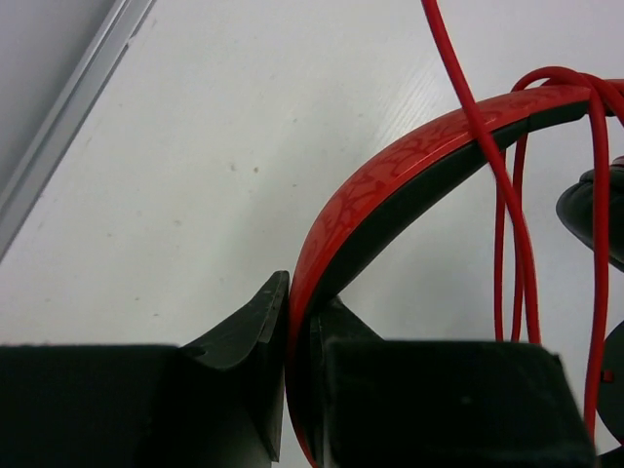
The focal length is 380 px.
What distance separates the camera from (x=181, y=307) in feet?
1.410

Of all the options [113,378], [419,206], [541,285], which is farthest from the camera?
[541,285]

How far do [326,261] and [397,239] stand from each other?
33.2cm

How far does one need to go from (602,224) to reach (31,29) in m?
0.541

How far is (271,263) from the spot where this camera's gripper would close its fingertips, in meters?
0.279

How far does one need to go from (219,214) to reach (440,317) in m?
0.268

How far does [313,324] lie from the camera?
0.310 feet

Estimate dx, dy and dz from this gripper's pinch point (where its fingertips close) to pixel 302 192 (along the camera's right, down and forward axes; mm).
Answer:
(-7, -68, 275)

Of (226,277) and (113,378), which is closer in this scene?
(113,378)

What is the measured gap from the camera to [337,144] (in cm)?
42.4

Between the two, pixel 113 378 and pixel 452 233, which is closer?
pixel 113 378

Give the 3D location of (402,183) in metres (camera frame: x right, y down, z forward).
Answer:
(0.021, -0.013, 0.091)

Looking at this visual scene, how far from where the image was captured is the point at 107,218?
437 millimetres

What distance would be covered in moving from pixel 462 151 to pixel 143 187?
41.6 centimetres

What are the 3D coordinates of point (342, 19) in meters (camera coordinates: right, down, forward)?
(0.032, -0.247, 0.426)

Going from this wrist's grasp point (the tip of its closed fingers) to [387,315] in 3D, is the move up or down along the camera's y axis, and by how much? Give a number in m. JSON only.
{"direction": "down", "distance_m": 0.067}

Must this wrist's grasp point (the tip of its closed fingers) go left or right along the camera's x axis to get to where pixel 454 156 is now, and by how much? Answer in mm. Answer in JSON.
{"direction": "right", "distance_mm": 40}

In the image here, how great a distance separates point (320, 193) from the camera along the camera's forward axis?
1.391 ft

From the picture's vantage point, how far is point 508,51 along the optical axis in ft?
1.359

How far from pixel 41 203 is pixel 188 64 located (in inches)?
9.33

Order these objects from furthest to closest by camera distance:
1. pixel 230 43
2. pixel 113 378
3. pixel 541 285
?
pixel 230 43 > pixel 541 285 > pixel 113 378

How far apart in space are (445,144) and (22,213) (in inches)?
20.51

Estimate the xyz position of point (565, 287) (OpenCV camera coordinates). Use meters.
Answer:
(0.269, 0.052, 0.405)

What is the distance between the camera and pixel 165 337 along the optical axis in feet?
1.411

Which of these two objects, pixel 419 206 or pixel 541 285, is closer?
pixel 419 206

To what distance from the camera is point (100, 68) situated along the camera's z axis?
0.451 metres

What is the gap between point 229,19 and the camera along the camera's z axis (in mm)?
434
